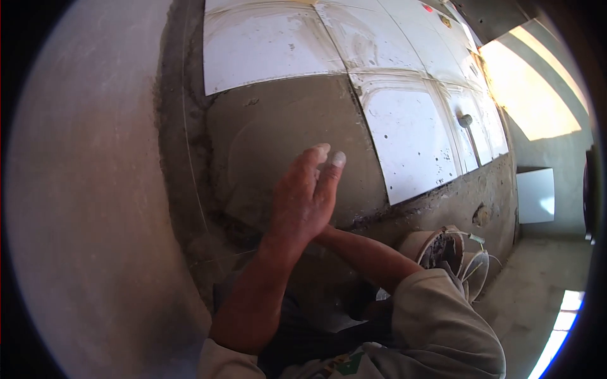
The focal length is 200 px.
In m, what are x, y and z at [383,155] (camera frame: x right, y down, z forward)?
(0.272, -0.129, 0.612)

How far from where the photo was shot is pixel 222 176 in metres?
0.519

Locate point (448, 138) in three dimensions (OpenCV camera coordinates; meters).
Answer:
(0.675, -0.258, 0.696)

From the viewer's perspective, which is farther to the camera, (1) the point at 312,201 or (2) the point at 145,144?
(2) the point at 145,144

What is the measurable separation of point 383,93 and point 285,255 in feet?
2.271

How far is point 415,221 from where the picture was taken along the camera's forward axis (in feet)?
2.241

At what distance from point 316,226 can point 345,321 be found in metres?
0.624

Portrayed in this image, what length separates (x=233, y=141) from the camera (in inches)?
20.72

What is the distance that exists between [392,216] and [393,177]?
0.137m

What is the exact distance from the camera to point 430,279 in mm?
227

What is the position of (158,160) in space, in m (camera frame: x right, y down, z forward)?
(-0.450, -0.103, 0.473)

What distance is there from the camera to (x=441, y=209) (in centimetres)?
71.5

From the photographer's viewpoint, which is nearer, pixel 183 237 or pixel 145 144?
pixel 145 144

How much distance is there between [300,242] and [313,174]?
0.257 feet

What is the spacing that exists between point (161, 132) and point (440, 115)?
1.163m

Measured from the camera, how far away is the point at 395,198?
0.618 metres

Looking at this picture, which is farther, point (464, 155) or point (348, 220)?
point (464, 155)

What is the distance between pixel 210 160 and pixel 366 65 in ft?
2.215

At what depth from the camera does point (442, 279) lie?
22.0 centimetres

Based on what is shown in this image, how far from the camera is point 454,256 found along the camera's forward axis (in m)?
0.540

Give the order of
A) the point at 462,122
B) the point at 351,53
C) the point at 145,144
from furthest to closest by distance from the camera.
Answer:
the point at 462,122, the point at 351,53, the point at 145,144

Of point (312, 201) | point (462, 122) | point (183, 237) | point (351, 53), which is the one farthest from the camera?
point (462, 122)

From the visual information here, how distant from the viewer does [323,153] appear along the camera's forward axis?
25.7 cm
